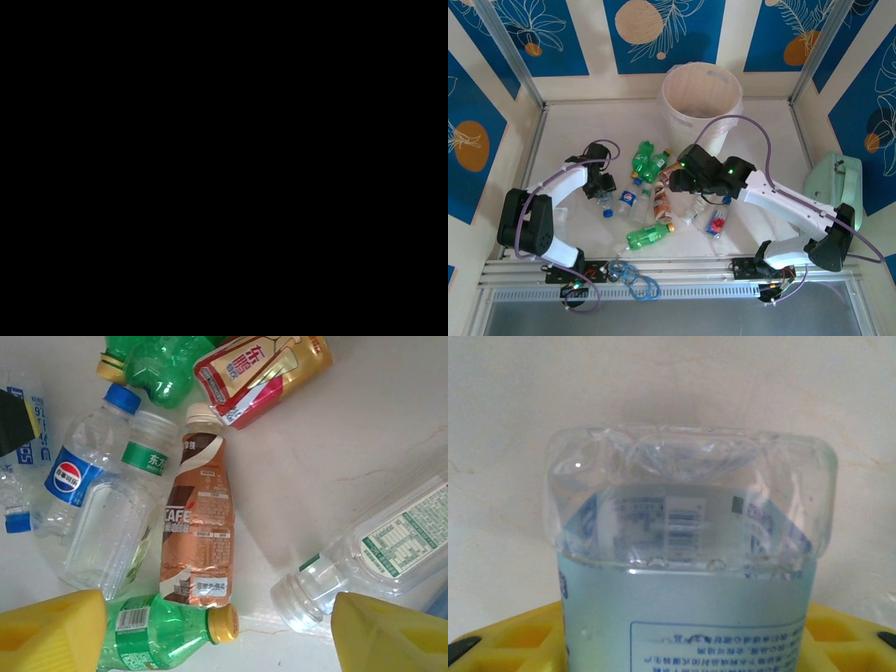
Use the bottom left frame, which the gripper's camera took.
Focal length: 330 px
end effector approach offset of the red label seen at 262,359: 17.7 cm
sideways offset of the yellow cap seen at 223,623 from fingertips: right by 0.4 cm
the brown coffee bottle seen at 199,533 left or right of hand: left
